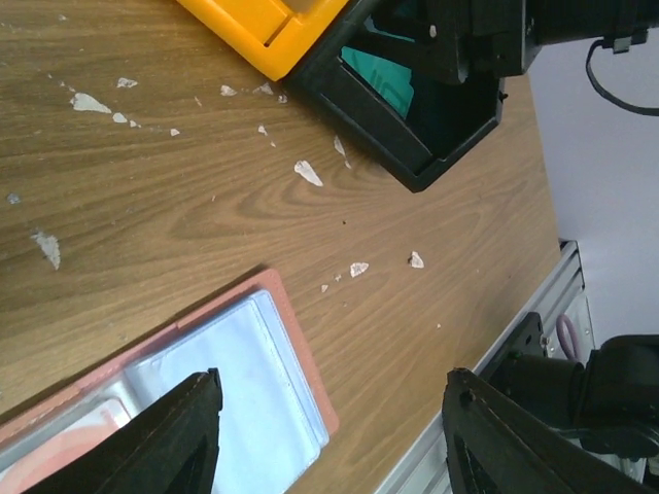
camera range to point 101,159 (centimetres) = 16.1
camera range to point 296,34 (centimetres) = 18.2
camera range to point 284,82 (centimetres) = 20.5
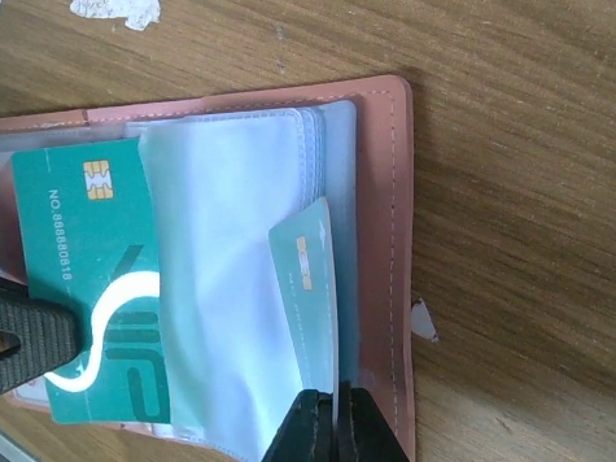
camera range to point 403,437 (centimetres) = 12.9
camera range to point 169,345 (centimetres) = 15.1
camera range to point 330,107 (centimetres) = 12.1
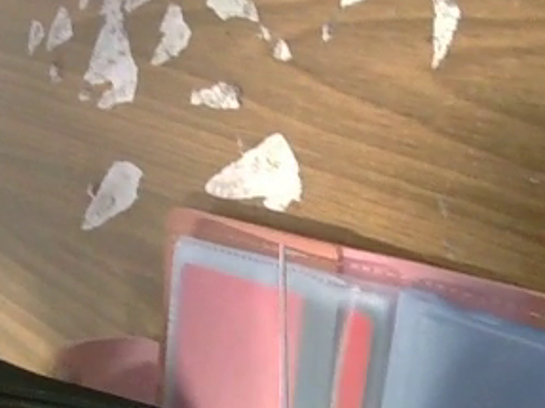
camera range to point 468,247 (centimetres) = 14.4
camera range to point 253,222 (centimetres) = 18.7
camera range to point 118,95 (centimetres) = 23.0
